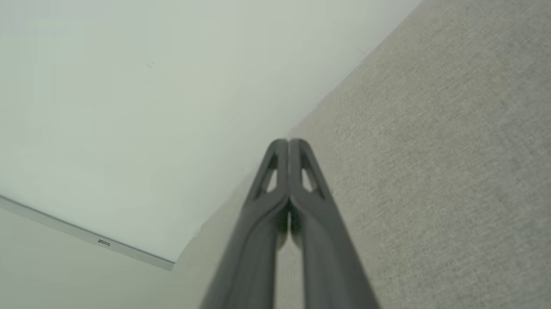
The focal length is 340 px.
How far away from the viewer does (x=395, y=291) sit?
0.22 meters

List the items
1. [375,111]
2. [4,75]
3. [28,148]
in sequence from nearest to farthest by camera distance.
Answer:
[375,111] → [4,75] → [28,148]

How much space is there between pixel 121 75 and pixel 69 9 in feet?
0.50

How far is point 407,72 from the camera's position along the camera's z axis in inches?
12.56

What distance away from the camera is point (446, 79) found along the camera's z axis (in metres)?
0.27

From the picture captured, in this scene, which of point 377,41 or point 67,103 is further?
point 67,103

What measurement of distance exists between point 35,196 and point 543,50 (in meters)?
1.23

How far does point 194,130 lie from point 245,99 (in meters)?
0.15

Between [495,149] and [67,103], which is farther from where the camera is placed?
[67,103]

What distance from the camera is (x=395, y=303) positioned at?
21.4cm

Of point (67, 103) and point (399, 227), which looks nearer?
point (399, 227)

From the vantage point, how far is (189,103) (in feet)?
2.38

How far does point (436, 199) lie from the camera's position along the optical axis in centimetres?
22.0

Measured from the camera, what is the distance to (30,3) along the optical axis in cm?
60.2

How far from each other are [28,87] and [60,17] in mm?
214

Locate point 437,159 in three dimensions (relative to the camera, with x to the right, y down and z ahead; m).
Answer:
(0.115, 0.003, 0.234)

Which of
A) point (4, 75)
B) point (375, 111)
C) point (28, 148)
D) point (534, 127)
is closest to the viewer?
point (534, 127)

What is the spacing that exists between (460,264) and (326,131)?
9.74 inches

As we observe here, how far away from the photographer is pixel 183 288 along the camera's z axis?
61.9cm

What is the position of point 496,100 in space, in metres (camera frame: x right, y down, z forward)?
(0.147, -0.036, 0.213)

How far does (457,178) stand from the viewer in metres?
0.21

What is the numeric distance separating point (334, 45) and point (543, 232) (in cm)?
50.9

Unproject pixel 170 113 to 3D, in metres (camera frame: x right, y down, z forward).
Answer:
(-0.235, -0.094, 0.748)
